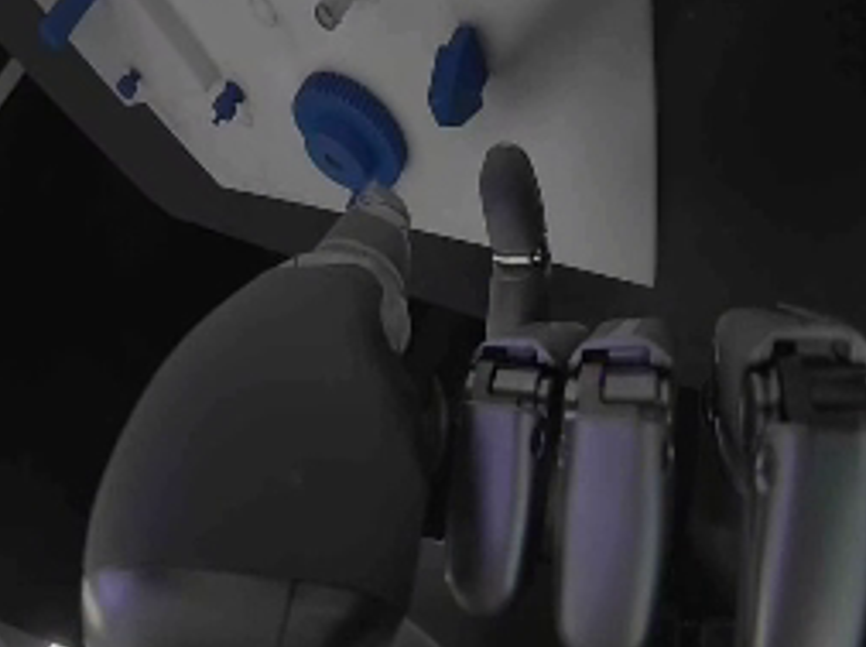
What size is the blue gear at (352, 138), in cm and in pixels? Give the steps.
Physical size ~ 5.6 cm
Edge pixels: (302, 88), (394, 180)
Size in pixels = sqrt((394 - 302)**2 + (180 - 88)**2) = 130 px
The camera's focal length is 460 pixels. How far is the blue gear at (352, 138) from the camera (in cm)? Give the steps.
Depth = focal length * physical size / size in pixels = 460 * 5.6 / 130 = 19.8 cm
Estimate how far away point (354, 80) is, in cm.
19.9
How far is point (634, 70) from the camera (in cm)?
12.8
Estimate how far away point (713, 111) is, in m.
0.129
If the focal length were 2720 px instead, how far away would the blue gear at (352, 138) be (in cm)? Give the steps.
Depth = focal length * physical size / size in pixels = 2720 * 5.6 / 130 = 117.2 cm
